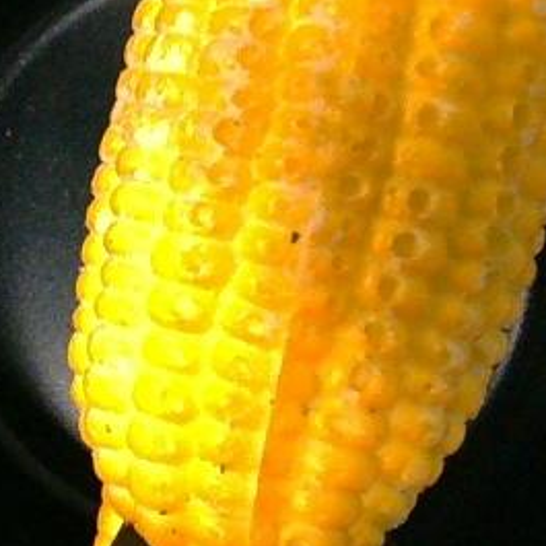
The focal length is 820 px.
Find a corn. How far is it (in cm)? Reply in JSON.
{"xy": [340, 124], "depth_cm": 7.6}
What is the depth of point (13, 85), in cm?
21.3
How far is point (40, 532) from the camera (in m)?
0.185
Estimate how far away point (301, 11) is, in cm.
7.8
